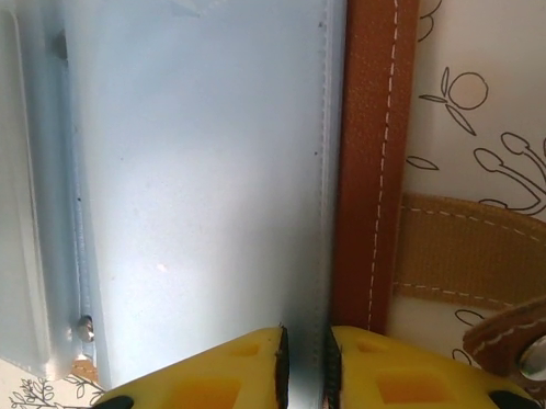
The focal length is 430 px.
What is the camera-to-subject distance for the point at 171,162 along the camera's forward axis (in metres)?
0.09

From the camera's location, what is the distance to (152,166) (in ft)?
0.31

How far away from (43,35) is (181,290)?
64 millimetres

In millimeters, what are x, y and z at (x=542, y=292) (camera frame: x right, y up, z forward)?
(51, -17, 77)

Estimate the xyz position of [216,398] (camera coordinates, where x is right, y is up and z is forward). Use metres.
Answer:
(-0.009, -0.032, 0.073)

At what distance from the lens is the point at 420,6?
0.08 m

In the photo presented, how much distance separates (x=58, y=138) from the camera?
0.10 metres

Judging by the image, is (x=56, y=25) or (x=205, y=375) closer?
(x=205, y=375)

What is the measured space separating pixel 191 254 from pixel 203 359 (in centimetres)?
2.4

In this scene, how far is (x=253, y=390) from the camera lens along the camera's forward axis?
6.6 cm

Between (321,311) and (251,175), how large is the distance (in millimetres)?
31

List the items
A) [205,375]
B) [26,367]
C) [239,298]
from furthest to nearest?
[26,367] > [239,298] > [205,375]

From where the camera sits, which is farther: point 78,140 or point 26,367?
point 26,367

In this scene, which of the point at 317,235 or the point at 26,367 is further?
the point at 26,367

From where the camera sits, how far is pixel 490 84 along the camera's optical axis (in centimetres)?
7.4

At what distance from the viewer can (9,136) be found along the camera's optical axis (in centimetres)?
10.3

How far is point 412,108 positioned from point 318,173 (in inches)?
0.88

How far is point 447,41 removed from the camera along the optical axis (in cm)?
7.5

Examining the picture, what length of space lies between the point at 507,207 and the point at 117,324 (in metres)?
0.09

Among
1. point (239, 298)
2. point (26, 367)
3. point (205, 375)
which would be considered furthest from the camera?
point (26, 367)

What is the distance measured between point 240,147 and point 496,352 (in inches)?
2.56

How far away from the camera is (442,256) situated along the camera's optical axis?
82 millimetres

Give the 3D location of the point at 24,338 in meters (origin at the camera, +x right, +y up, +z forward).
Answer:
(-0.065, -0.035, 0.118)
